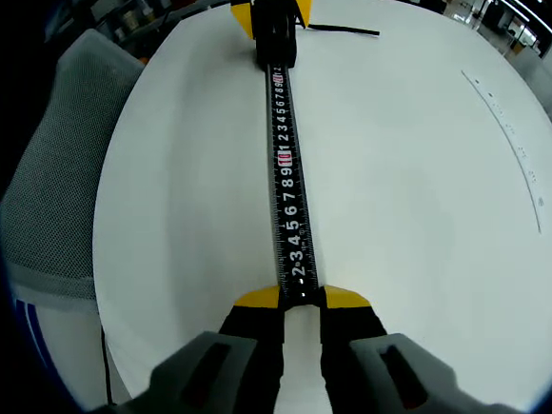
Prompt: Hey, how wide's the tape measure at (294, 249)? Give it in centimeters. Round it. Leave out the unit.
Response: 2

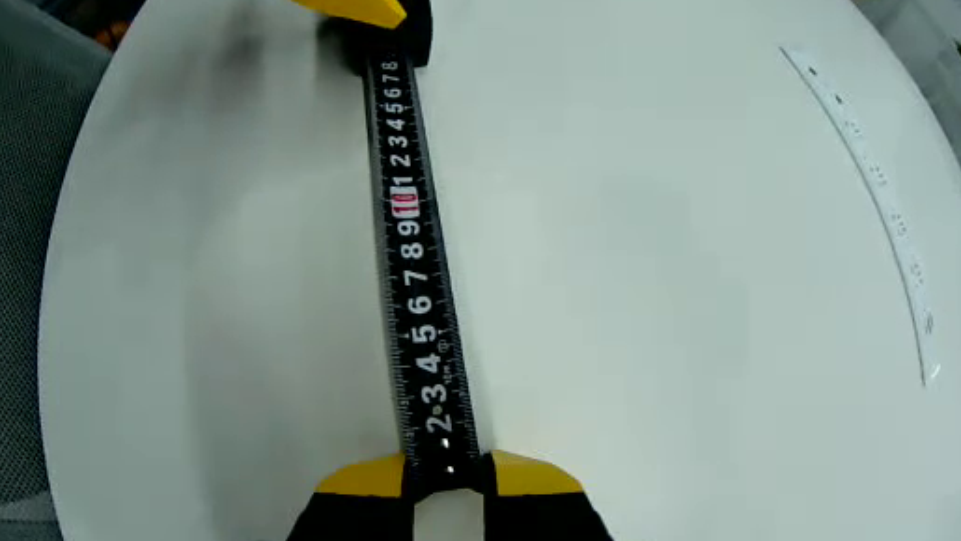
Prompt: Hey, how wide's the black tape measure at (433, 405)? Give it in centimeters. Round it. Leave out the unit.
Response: 2

